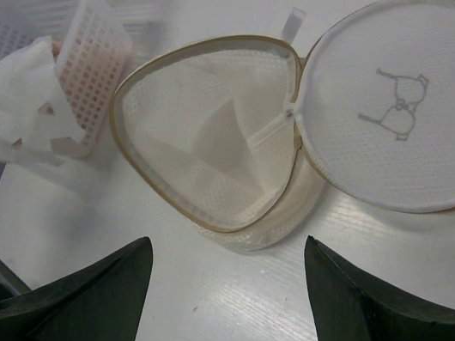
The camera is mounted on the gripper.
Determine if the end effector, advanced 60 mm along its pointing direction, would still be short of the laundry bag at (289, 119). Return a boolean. True
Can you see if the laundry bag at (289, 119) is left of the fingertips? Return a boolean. False
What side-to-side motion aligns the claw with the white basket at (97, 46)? Left 18.3 cm
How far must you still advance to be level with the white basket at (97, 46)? ~35.7 cm
